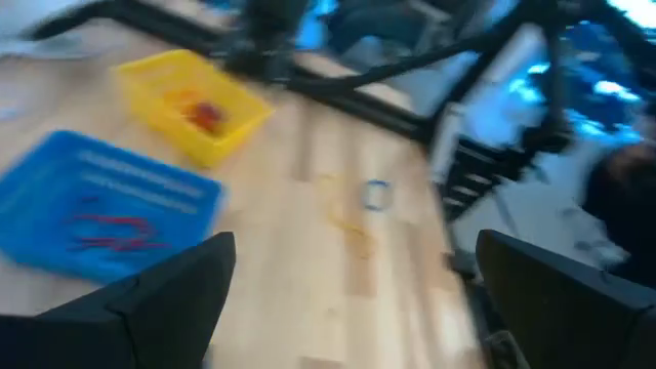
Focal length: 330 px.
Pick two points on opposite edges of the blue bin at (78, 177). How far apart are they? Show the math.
True span ≈ 11.3 cm
Opposite edges: (83, 276), (124, 150)
Span in the image = √((124 − 83)² + (276 − 150)²) = 133 px
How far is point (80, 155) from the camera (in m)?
0.303
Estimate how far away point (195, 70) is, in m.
0.454
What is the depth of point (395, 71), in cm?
57.6
